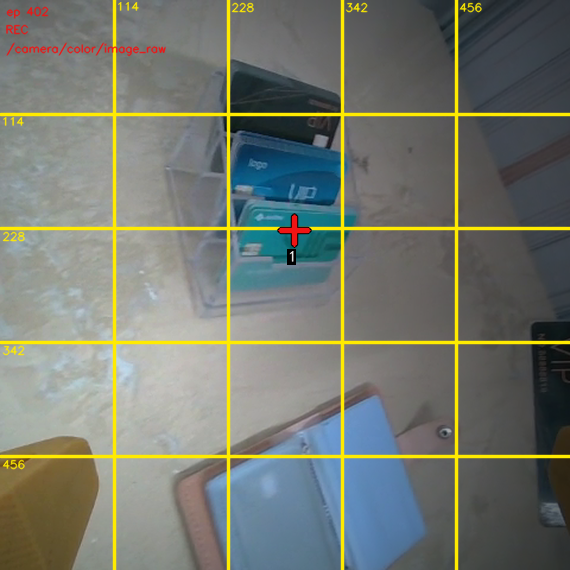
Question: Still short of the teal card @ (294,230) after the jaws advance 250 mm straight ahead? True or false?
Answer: false

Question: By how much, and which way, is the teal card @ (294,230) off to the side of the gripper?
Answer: It comes to 13 mm left.

